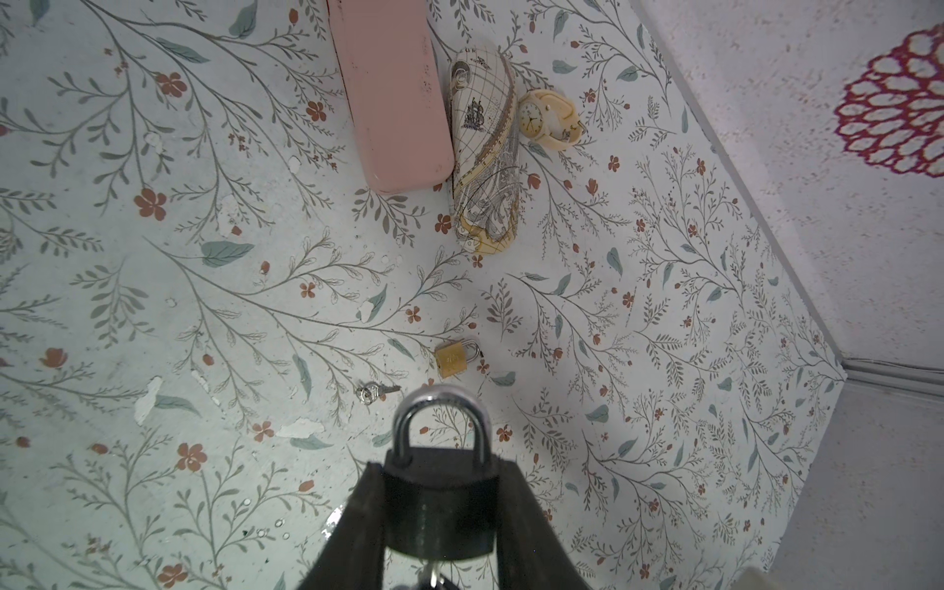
Q: Do you know how wide the padlock located at (440, 484) is? [millimeters] Roughly is fine.
A: 29 mm
Q: Depth to the padlock located at (440, 484), please. [millimeters] Roughly is fine.
A: 80 mm
